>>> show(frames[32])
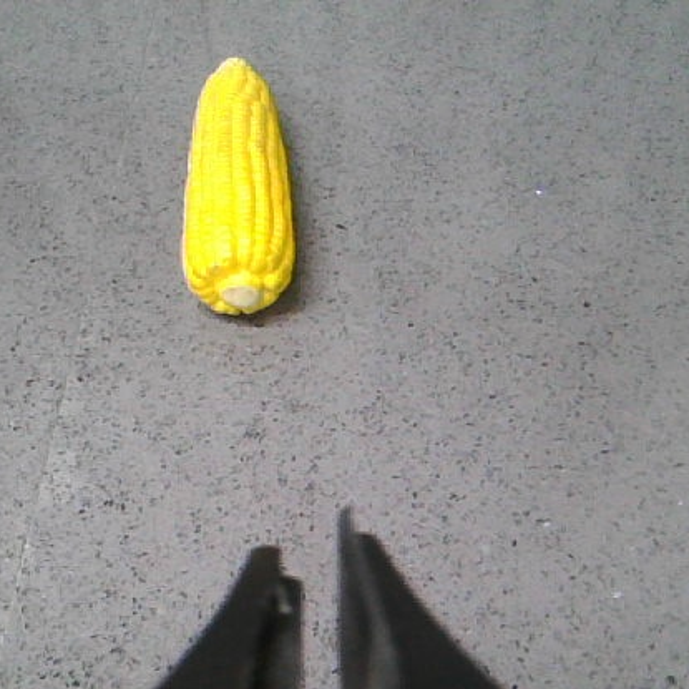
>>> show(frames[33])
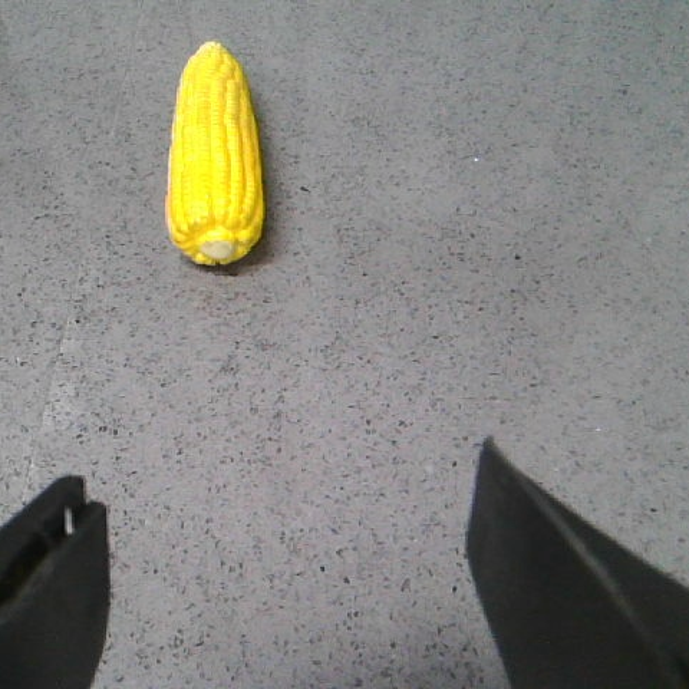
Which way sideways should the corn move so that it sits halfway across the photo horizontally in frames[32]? right
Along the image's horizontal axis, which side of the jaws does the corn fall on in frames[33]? left
